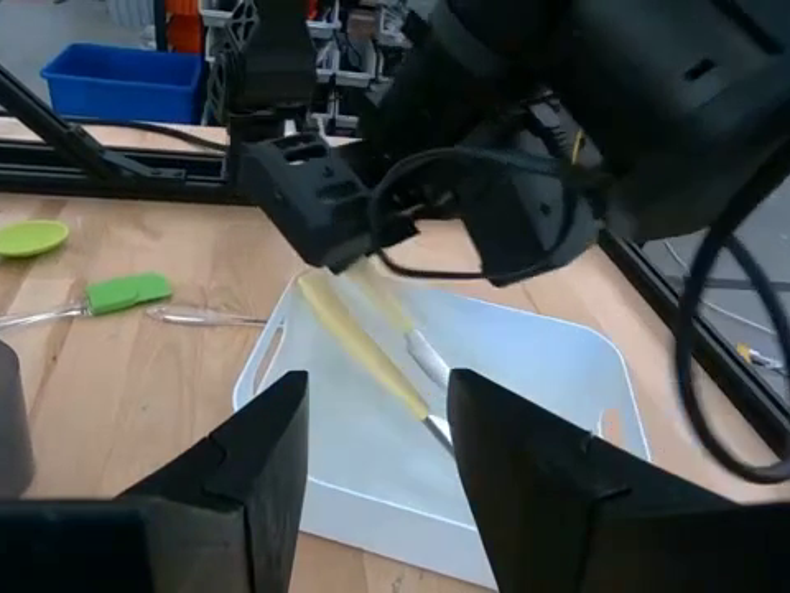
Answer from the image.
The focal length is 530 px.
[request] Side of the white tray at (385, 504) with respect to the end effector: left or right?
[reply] From what I can see, right.
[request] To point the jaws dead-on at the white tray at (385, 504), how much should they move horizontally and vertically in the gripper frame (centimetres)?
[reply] Move 1.6 centimetres to the right and 11.2 centimetres down.
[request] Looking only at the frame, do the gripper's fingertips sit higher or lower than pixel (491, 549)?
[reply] In the frame, the gripper's fingertips appear higher than pixel (491, 549).
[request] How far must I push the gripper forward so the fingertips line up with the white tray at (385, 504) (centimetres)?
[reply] About 9.2 centimetres.
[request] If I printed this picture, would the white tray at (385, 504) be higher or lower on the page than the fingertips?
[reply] The white tray at (385, 504) is lower in the picture.
